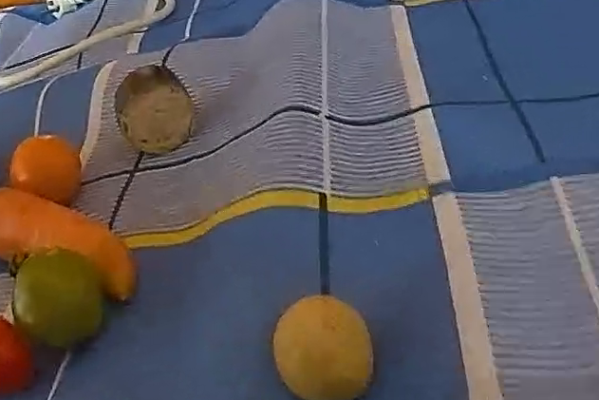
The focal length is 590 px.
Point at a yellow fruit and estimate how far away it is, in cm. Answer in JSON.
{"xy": [324, 350], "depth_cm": 13.9}
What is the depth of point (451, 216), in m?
0.184
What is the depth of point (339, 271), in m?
0.178
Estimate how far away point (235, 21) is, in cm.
31.2
